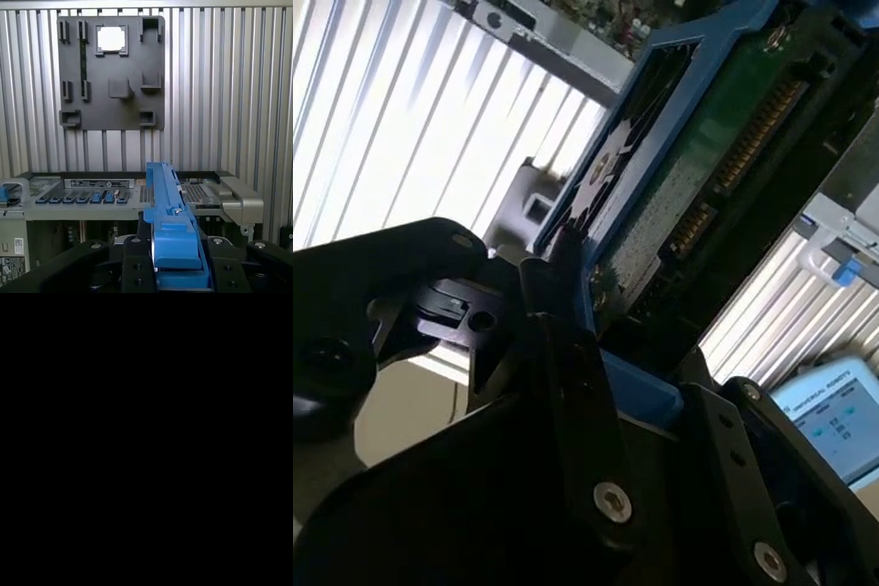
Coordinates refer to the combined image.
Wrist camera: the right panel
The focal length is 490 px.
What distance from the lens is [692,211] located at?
4.39 inches

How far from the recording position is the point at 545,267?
12.8cm

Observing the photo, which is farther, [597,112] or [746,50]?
[597,112]

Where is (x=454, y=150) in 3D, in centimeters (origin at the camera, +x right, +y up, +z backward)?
(-12.8, 13.9, -46.9)

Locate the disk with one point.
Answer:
[705,183]

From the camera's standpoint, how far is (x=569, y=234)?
155 millimetres

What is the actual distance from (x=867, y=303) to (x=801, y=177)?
531 mm

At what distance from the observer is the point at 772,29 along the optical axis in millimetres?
109

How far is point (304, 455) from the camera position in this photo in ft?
0.21

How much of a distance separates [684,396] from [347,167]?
467 millimetres

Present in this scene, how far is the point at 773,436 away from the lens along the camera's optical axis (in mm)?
110

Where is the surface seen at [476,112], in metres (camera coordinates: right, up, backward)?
(-0.103, 0.170, -0.454)

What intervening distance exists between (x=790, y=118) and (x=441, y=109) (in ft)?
1.36

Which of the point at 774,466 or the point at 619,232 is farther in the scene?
the point at 619,232

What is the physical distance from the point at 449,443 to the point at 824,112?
98mm

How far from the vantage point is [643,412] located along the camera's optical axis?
109mm

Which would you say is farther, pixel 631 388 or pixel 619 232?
pixel 619 232

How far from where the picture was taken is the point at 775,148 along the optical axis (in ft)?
0.34
